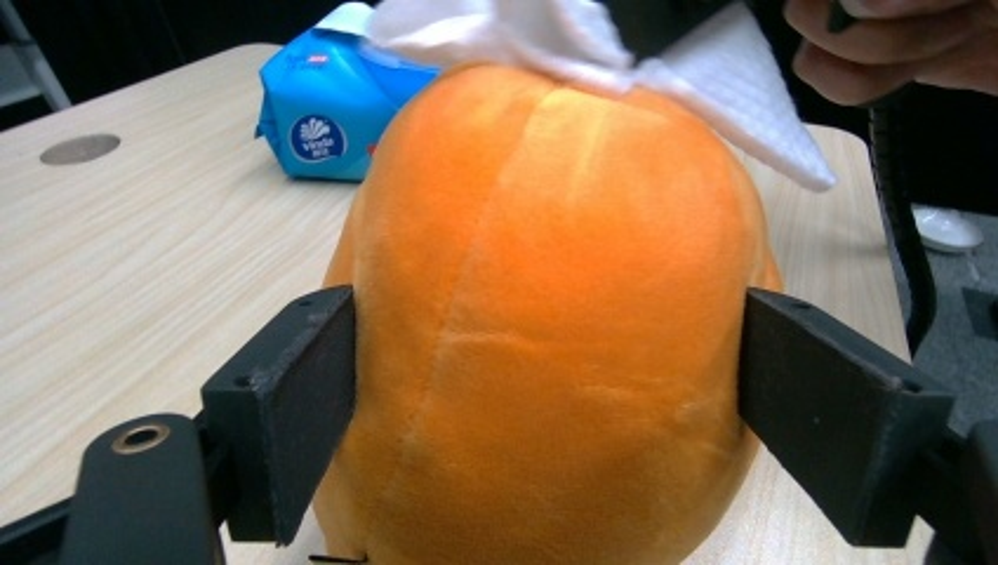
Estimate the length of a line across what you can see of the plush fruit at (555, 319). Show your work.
Real size ≈ 6.4 cm
Endpoints: (357, 310), (740, 328)
Size in the image = √((740 − 357)² + (328 − 310)²) = 383 px
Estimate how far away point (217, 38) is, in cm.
126.3
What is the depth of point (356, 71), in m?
0.29
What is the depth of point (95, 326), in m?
0.23
